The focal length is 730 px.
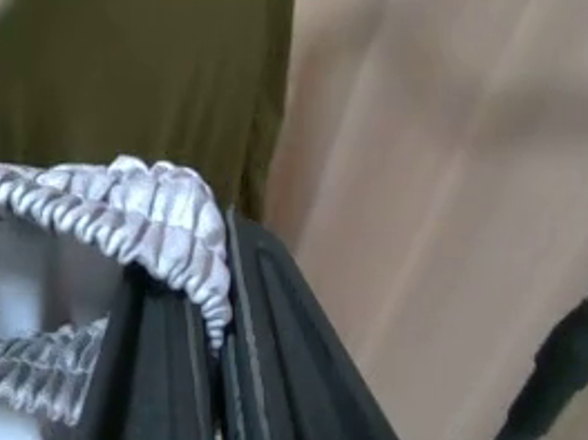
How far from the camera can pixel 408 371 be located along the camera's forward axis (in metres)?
0.822

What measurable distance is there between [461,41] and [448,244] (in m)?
0.195

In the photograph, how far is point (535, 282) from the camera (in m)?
0.745

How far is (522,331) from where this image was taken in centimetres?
77.6

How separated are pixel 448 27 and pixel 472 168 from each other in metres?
0.128

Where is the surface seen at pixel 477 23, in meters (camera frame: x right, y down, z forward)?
(0.140, -0.155, 0.626)

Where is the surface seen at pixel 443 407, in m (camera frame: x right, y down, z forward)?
(0.162, 0.210, 0.843)

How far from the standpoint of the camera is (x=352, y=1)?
63.1 cm

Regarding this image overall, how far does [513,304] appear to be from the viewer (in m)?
0.762

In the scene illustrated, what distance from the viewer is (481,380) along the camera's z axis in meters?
0.816

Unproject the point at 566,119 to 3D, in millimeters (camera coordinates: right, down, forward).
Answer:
(219, -81, 660)

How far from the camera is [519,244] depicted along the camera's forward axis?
725mm

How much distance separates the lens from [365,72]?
659 mm

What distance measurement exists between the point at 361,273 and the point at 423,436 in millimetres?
239

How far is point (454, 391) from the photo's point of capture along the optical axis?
828 millimetres

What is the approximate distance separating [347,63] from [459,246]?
0.685ft

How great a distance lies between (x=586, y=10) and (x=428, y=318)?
0.320 metres
